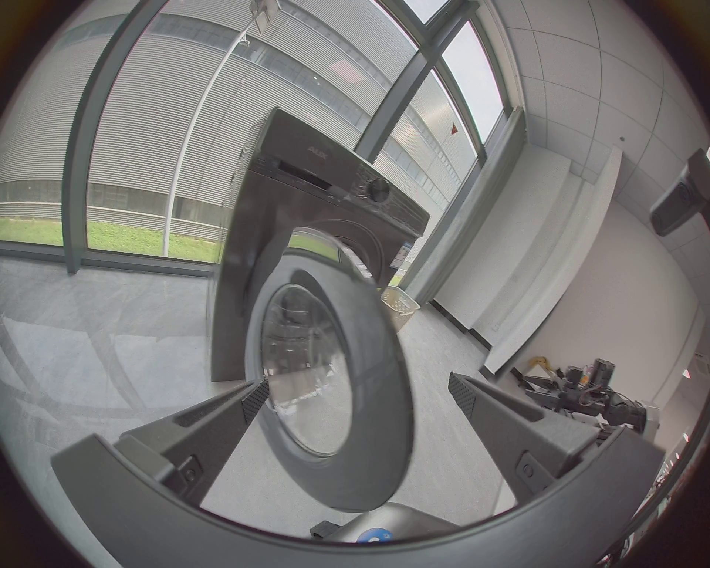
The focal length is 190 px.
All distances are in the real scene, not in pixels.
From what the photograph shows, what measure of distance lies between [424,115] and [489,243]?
1878 millimetres

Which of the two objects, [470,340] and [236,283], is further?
[470,340]

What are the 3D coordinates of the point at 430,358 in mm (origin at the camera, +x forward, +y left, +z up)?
(1456, -629, -620)

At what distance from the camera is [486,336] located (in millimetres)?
2395

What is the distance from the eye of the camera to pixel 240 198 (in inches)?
11.92

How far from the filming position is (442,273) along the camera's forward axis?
2.339 m

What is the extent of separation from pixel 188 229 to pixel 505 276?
319.1 centimetres

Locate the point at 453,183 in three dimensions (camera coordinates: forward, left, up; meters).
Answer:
(1.838, -1.103, 1.104)

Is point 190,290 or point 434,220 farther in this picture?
point 434,220

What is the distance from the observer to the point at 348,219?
466 millimetres

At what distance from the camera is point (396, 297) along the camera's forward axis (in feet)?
4.624

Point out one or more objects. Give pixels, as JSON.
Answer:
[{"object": "door", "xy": [333, 385]}]

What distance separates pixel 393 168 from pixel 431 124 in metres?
0.548

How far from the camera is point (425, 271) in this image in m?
2.205

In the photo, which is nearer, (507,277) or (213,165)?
(213,165)

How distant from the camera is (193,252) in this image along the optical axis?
35.96 inches

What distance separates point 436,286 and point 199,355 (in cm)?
258.2

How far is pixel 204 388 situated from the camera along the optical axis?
0.516m
